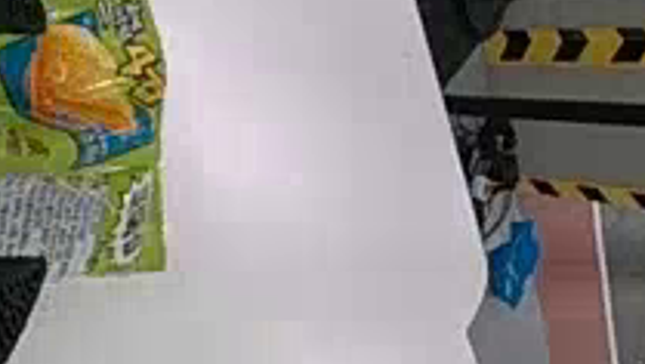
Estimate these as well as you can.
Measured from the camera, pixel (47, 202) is 29.8 centimetres away.
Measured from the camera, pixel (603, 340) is 451.6 centimetres away.
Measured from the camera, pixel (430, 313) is 66.9 centimetres away.
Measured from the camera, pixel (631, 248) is 479.7 centimetres away.
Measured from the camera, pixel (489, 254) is 271.2 centimetres away.
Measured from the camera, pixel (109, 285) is 35.2 centimetres away.
